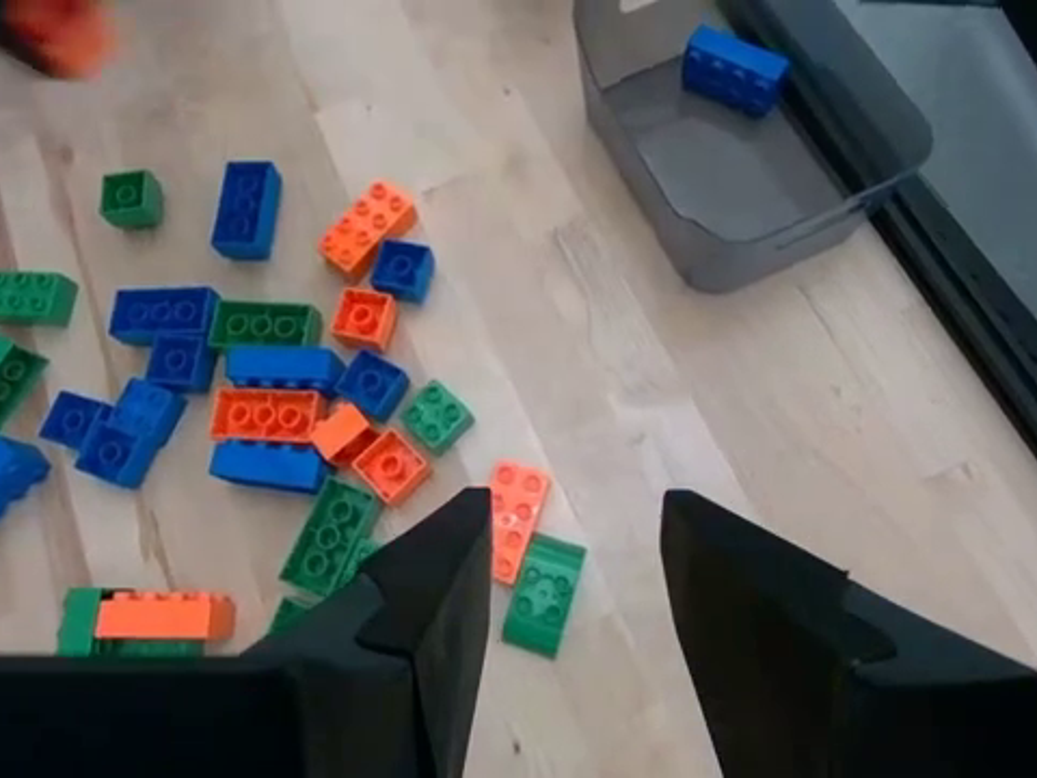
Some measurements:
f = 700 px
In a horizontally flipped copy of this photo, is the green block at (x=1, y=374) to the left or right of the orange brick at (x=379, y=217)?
Right.

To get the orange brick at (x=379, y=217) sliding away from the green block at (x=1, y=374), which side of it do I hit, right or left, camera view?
Left.

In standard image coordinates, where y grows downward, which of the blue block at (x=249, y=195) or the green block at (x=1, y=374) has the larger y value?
The green block.

